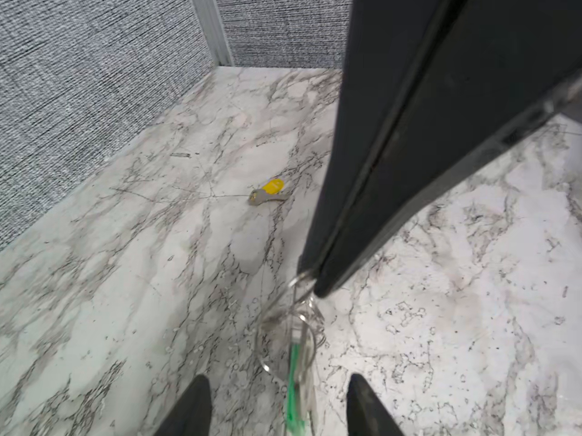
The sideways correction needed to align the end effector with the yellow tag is 2 mm to the right.
